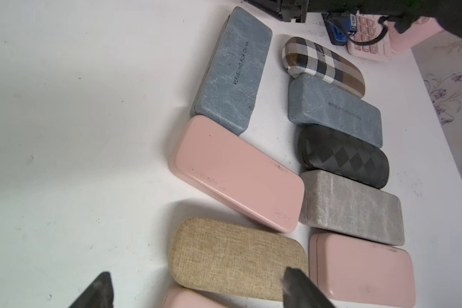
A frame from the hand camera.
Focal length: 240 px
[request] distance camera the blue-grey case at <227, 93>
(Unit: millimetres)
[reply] 288 mm
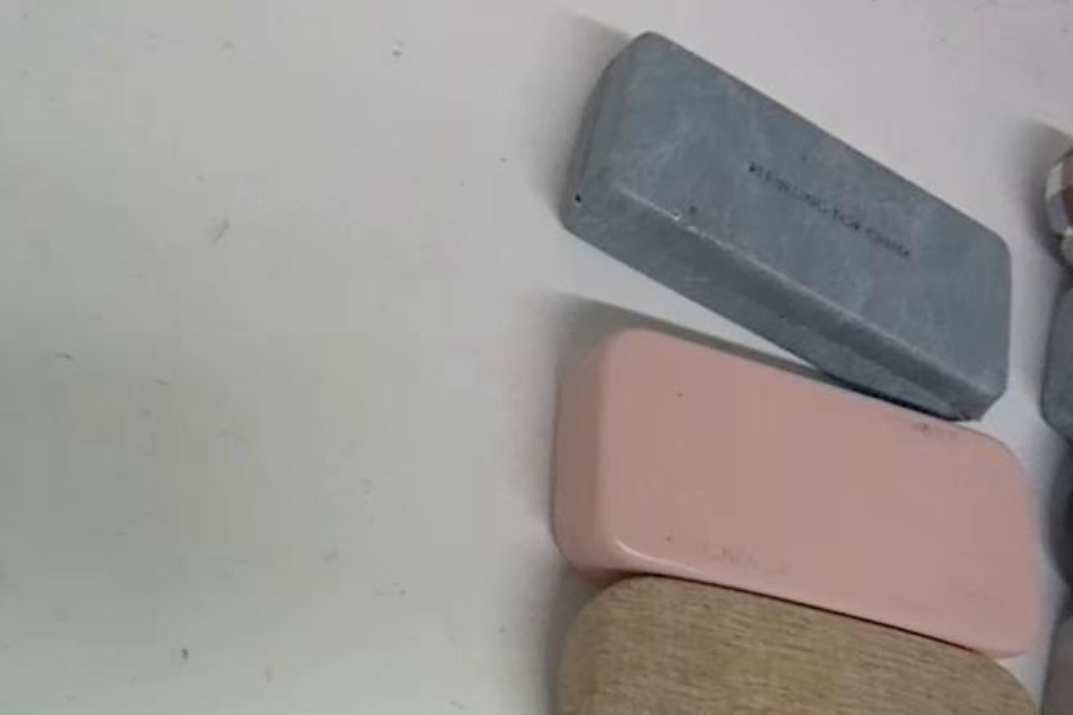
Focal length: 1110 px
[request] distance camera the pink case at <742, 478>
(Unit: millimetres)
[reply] 327 mm
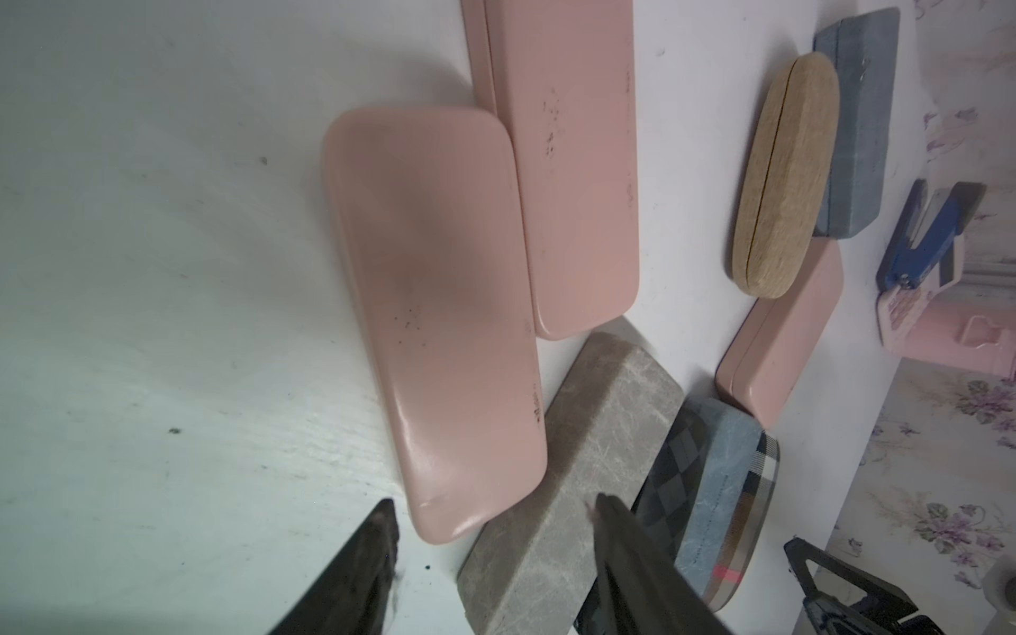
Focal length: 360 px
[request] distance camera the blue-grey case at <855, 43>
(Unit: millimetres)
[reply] 266 mm
